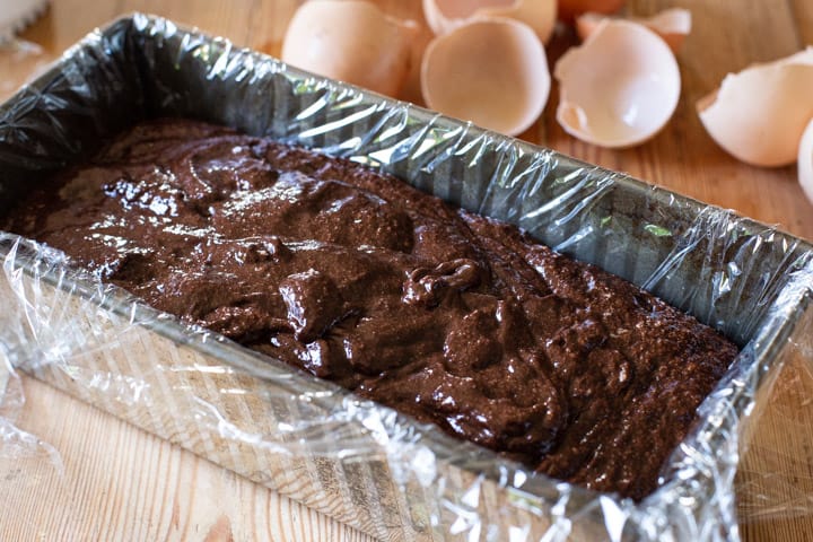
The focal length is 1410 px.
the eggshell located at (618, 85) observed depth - 18.9 in
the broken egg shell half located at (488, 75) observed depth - 18.9 in
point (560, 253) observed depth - 16.2 in
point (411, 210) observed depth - 16.5 in
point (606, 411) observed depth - 14.6 in
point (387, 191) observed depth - 16.7 in
